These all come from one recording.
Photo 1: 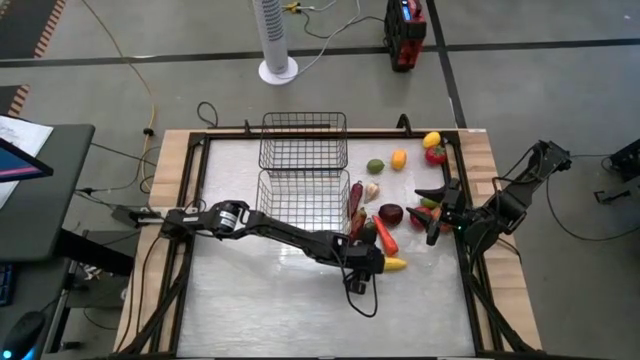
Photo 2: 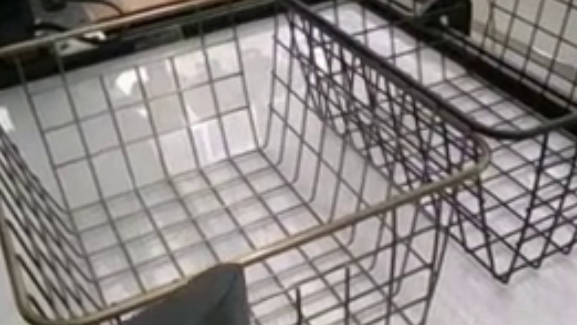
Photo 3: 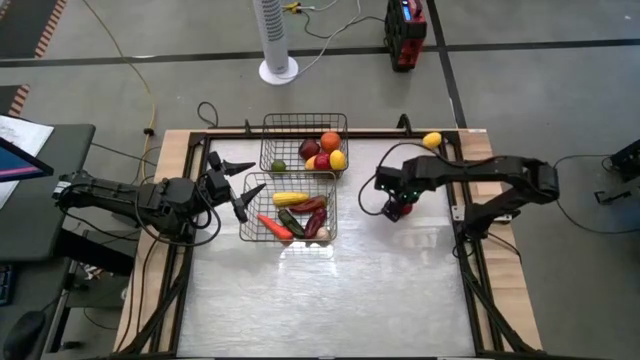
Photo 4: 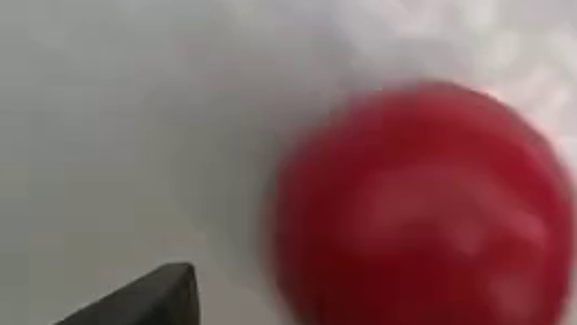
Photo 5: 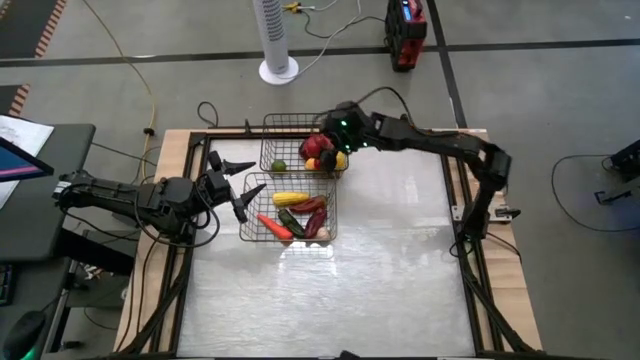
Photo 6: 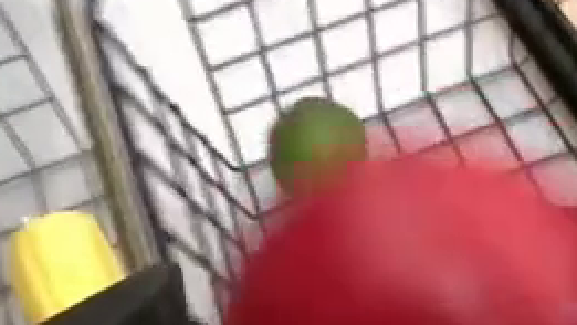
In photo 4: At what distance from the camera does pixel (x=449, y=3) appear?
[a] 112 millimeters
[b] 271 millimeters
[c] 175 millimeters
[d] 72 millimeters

c

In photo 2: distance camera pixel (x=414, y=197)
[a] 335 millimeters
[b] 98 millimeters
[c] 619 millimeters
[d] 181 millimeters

a

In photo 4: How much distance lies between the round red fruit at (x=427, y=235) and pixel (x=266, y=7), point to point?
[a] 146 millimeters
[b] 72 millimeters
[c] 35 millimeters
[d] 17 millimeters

b

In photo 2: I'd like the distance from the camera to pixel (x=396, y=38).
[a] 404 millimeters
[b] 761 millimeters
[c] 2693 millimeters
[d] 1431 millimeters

b

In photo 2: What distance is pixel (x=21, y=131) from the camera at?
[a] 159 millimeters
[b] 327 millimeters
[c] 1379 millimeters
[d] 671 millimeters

d

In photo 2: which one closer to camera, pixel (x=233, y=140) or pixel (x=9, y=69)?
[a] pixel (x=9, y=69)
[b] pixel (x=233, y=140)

b

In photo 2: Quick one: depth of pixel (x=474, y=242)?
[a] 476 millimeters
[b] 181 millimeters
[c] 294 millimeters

a

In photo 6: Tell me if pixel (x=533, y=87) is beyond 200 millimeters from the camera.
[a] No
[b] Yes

b

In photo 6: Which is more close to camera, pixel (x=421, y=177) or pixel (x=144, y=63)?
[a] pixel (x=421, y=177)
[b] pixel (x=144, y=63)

a

